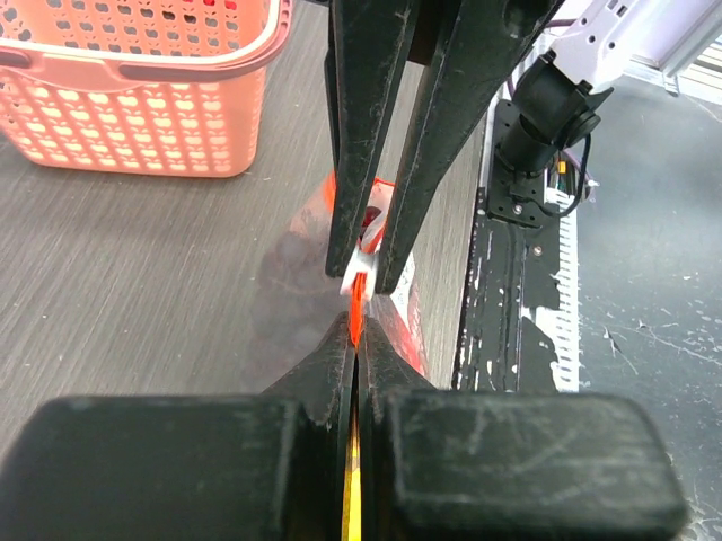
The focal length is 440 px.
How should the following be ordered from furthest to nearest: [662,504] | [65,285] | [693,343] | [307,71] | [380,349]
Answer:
[307,71] → [693,343] → [65,285] → [380,349] → [662,504]

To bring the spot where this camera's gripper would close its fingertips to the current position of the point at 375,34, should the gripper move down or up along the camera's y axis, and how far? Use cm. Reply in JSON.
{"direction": "up", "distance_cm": 6.7}

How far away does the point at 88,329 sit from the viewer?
0.389 meters

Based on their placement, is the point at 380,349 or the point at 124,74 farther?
the point at 124,74

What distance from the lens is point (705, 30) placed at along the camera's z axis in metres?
0.655

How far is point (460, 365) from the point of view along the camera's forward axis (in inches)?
17.26

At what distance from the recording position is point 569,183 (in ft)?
1.890

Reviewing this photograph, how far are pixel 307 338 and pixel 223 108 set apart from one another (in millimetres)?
218

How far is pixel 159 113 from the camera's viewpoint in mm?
371

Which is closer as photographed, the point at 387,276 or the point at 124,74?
the point at 387,276

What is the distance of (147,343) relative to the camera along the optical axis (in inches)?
15.48

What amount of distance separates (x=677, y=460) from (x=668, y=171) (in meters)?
0.400

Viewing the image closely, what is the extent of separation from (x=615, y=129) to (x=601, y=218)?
0.584 feet

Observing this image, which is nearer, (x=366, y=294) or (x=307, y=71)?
(x=366, y=294)

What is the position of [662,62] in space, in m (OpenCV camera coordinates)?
(0.498, -0.348, 0.721)

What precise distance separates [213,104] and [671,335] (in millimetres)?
538

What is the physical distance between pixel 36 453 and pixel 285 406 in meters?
0.019

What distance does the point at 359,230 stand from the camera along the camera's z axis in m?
0.119

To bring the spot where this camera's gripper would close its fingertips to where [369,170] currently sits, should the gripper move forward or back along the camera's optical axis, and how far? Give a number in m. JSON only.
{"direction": "back", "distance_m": 0.039}

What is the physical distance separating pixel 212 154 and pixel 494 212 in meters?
0.320

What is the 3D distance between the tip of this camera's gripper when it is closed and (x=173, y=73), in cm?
27.3

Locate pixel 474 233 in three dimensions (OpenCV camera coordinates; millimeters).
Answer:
(131, -45, 512)

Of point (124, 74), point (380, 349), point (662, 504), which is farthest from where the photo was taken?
point (124, 74)

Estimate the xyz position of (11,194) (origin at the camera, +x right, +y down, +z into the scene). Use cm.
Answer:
(-34.4, -7.7, 43.0)

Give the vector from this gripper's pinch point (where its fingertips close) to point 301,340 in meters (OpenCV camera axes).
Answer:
(-0.054, 0.048, 0.268)

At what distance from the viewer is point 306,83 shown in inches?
22.36

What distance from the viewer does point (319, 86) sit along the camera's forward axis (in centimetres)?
57.1
